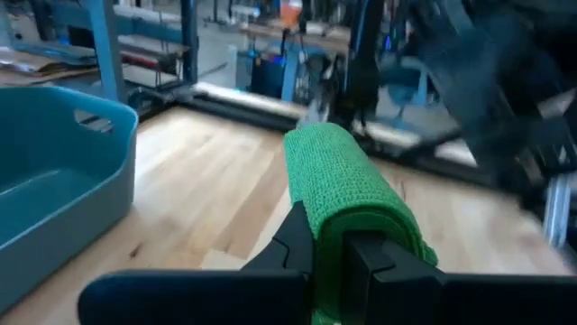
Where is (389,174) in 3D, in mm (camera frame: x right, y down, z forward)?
(184, 18, 539)

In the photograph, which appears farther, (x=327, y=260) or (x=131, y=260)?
(x=131, y=260)

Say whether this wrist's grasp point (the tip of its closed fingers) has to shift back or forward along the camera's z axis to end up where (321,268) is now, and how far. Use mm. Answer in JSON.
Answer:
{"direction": "back", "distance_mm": 30}

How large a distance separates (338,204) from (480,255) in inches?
16.17

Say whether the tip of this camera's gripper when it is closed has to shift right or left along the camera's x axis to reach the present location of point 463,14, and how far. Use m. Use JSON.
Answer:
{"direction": "right", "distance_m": 0.105}

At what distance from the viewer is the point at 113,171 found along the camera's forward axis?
15.24 inches

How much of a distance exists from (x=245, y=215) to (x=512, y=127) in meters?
0.305

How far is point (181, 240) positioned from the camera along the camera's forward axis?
1.121ft

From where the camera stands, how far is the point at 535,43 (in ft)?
0.601

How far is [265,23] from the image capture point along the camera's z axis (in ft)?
6.934

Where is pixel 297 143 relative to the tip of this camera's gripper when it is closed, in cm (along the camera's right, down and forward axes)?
(-0.6, -3.0, 3.2)

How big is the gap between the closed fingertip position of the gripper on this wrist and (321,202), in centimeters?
2.4

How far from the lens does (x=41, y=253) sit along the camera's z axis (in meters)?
0.249

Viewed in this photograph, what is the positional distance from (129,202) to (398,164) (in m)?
0.468

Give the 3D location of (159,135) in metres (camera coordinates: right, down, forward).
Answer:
(-0.243, -0.054, 0.539)

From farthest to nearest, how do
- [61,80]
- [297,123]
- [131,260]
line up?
[61,80] → [297,123] → [131,260]

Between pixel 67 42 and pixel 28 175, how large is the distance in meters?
2.284

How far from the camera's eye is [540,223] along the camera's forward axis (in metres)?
0.474

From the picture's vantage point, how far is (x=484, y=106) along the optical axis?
0.185 m

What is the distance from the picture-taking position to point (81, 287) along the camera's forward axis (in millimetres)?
275

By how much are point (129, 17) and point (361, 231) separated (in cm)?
206.4

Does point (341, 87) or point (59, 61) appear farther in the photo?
point (59, 61)

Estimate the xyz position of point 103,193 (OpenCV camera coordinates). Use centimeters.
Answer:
(-19.1, 2.9, 29.6)

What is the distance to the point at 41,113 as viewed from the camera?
0.370m

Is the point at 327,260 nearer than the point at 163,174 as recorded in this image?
Yes

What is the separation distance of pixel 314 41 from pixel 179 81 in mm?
879

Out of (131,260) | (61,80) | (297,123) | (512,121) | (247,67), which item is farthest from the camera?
(247,67)
